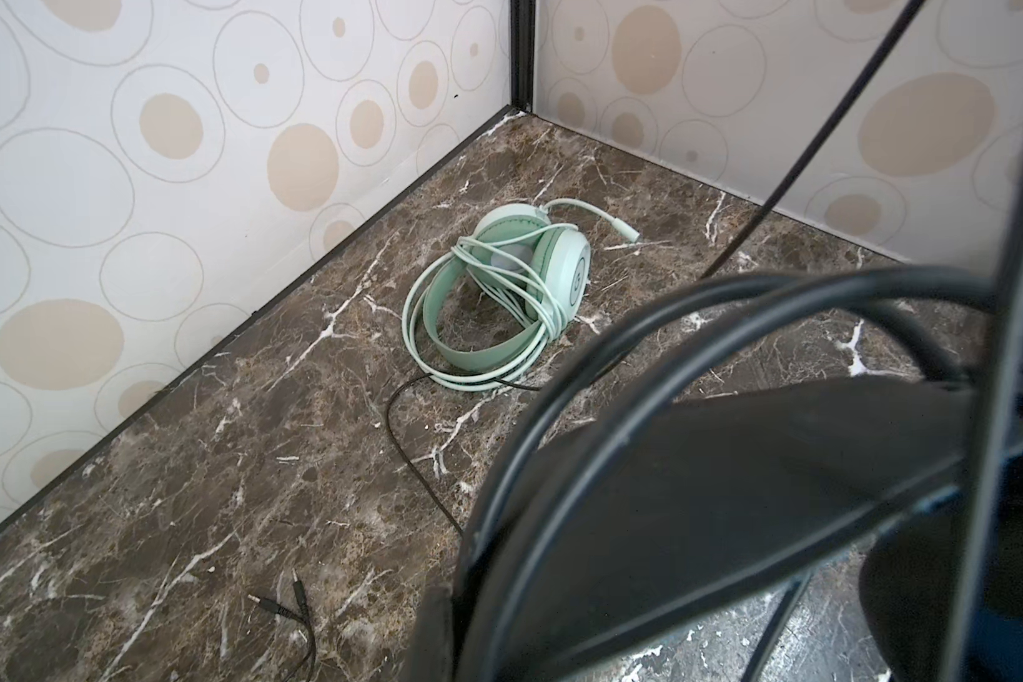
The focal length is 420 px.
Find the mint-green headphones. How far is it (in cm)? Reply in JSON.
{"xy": [526, 255], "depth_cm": 46.7}
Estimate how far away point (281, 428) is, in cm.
48.4
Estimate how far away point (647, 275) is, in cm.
52.9
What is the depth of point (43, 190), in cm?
38.3
